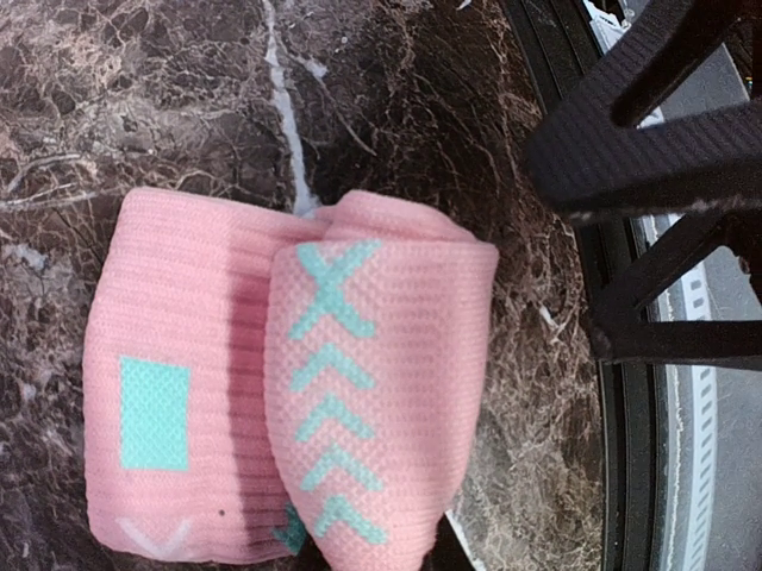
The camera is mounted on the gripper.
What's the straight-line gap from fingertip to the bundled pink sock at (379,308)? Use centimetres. 6.0 centimetres.
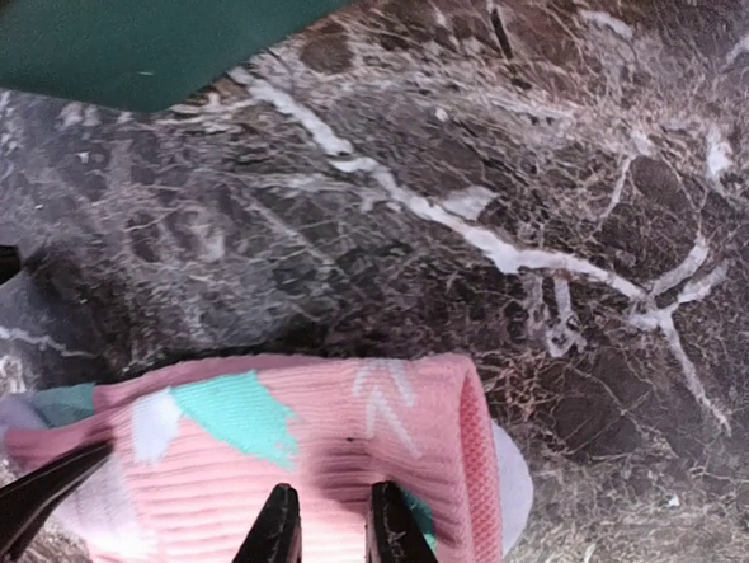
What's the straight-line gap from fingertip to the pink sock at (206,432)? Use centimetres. 4.7 centimetres.
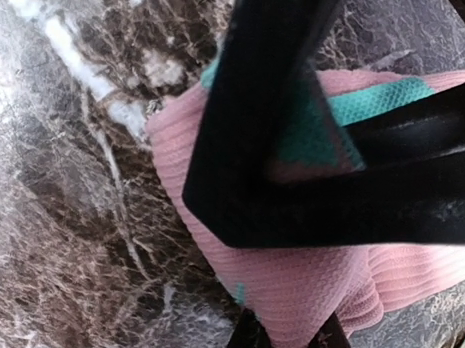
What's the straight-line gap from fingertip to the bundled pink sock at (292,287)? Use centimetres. 3.9 centimetres.
